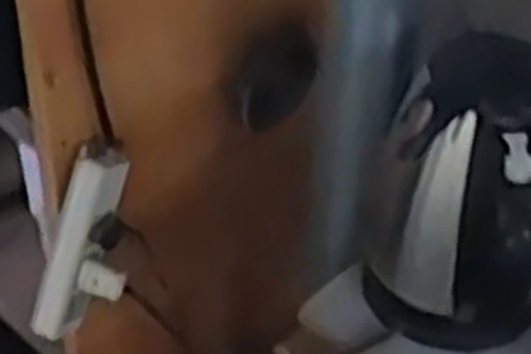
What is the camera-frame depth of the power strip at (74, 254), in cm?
101.1
